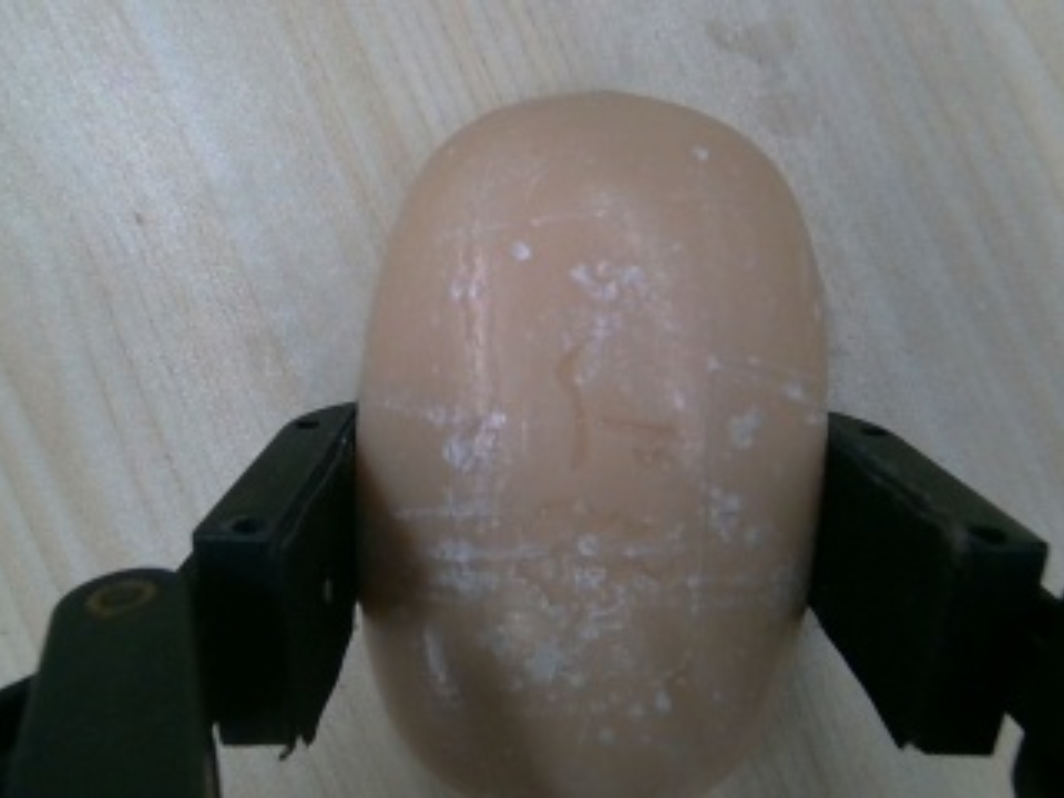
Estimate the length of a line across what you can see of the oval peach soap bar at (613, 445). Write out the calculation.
Physical span ≈ 5.0 cm
Edges: (360, 445), (822, 445)
Span in pixels = 822 − 360 = 462 px
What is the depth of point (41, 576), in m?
0.11
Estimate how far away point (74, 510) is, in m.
0.11
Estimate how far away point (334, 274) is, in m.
0.11
